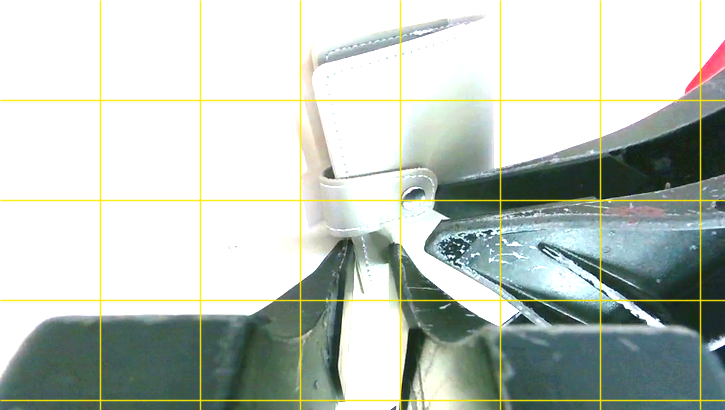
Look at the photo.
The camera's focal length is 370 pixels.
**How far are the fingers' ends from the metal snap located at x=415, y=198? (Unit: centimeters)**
3.0 centimeters

